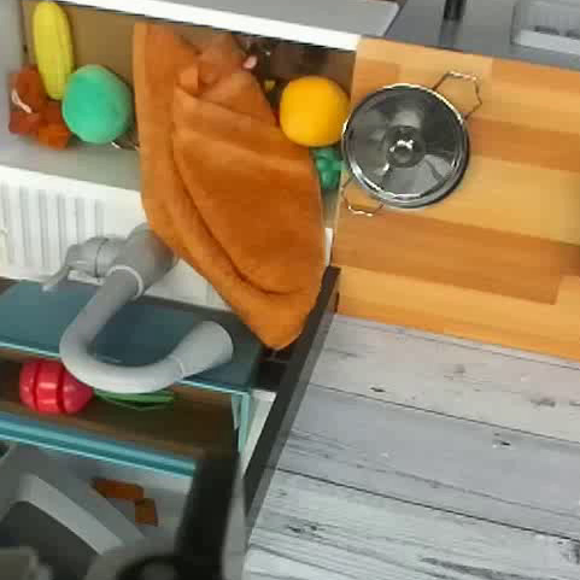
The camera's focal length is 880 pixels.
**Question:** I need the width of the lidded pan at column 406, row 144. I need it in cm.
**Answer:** Something like 10.4 cm.

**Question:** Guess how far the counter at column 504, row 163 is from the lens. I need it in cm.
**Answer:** That's 72.5 cm.

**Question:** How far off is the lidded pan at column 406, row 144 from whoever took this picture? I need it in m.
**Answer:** 0.700 m from the camera.

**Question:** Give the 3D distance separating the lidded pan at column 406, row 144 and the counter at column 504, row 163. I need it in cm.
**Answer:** I'd say 8.6 cm.

